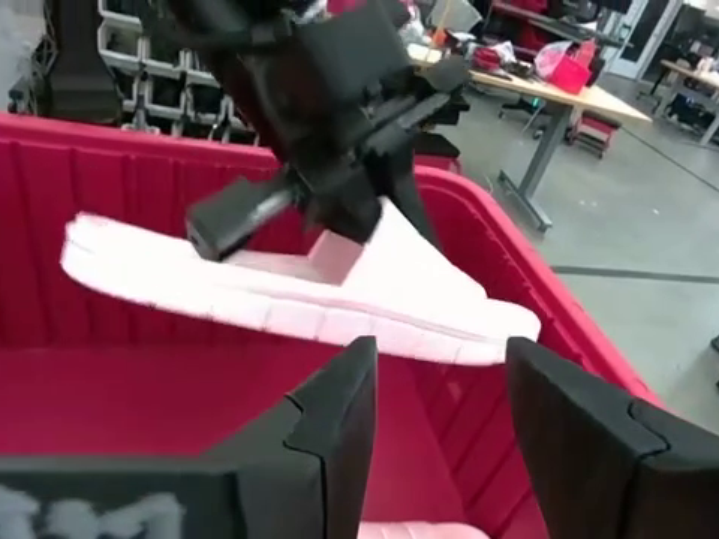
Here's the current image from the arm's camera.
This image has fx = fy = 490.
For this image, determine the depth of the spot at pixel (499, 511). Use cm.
34.2 centimetres.
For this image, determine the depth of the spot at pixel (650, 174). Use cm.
418.4 centimetres.
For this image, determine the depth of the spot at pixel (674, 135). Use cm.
554.2 centimetres.
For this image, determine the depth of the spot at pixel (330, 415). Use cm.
6.8 centimetres.
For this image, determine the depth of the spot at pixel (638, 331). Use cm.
220.8 centimetres.
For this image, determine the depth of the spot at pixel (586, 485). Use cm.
6.8 centimetres.
